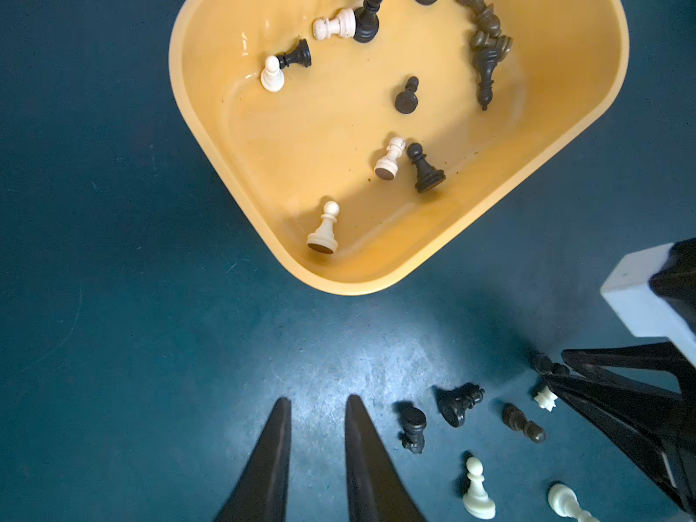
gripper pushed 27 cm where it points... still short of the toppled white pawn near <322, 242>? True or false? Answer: False.
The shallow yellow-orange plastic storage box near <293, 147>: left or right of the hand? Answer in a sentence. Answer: Relative to the end effector, the shallow yellow-orange plastic storage box near <293, 147> falls on the left.
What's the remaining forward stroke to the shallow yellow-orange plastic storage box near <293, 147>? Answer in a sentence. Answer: The along-axis distance from the fingertips to the shallow yellow-orange plastic storage box near <293, 147> works out to 14.9 cm.
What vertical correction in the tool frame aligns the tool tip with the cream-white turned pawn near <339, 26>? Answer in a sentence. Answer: The TCP, moving up or down in the gripper's own frame to center on the cream-white turned pawn near <339, 26>, needs to go 12.8 cm up.
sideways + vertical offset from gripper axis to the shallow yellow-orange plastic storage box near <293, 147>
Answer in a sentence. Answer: In the gripper's own frame, pointing the fingers straight at the shallow yellow-orange plastic storage box near <293, 147> calls for a shift of 1.7 cm left and 5.8 cm up.
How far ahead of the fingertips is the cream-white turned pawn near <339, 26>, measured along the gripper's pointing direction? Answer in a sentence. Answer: Projected onto the approach axis, the distance from the fingertips to the cream-white turned pawn near <339, 26> comes to 18.0 cm.
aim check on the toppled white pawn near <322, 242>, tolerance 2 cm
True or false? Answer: True.
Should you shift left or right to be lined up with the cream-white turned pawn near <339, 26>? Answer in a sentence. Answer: From the hand's current position, the cream-white turned pawn near <339, 26> is to the right.
